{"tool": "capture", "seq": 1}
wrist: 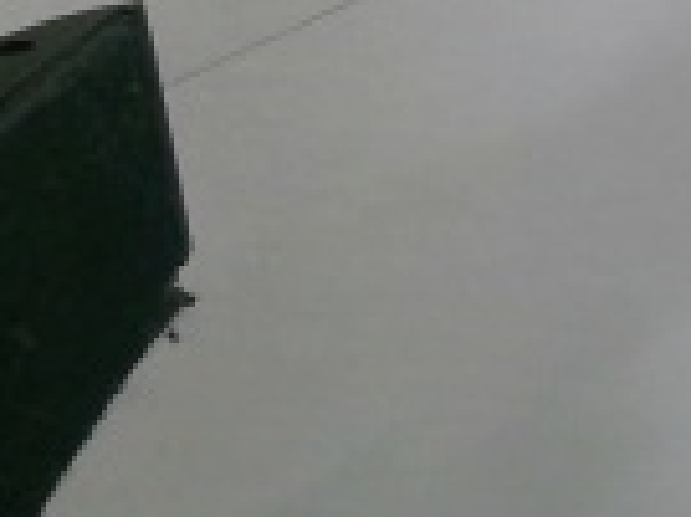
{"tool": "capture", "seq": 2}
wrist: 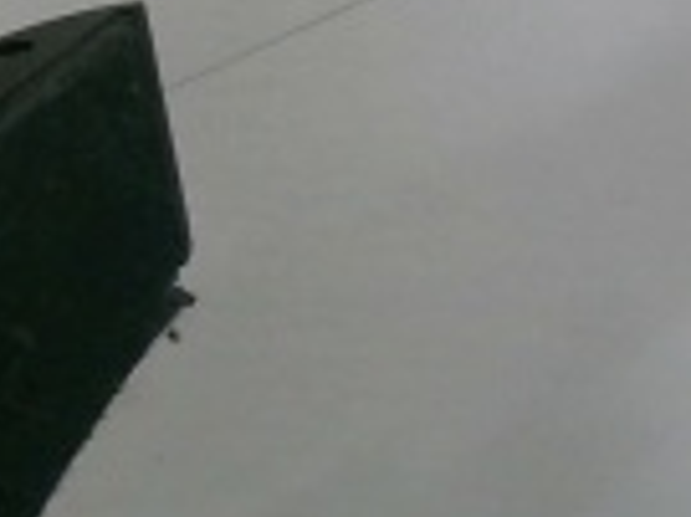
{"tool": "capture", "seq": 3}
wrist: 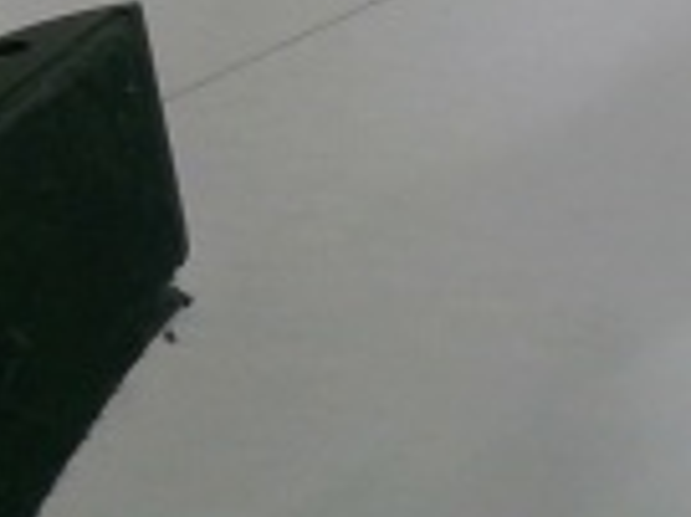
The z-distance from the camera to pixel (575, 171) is 19 cm.
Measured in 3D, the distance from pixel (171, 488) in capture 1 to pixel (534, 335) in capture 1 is 6 cm.
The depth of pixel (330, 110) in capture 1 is 19 cm.
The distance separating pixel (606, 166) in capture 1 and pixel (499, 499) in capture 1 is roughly 6 cm.
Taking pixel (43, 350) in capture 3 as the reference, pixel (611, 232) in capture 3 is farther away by 10 cm.
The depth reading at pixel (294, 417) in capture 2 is 17 cm.
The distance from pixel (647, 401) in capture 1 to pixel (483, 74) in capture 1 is 6 cm.
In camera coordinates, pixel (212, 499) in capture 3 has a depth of 17 cm.
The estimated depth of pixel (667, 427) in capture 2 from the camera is 17 cm.
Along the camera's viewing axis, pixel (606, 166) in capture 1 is 18 cm out.
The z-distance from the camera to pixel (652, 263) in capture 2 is 18 cm.
